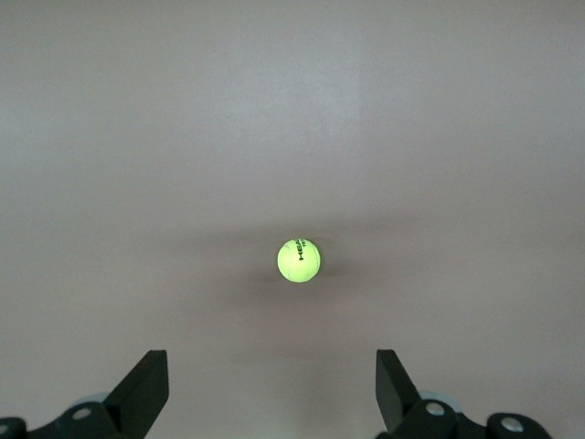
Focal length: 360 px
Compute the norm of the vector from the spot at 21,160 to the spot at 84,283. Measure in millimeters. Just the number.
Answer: 222
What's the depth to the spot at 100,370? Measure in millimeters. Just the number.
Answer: 634
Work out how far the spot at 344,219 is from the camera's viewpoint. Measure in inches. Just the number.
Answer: 22.5
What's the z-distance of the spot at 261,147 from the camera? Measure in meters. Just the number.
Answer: 0.554
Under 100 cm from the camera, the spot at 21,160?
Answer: Yes
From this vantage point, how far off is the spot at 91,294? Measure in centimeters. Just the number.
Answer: 60.5
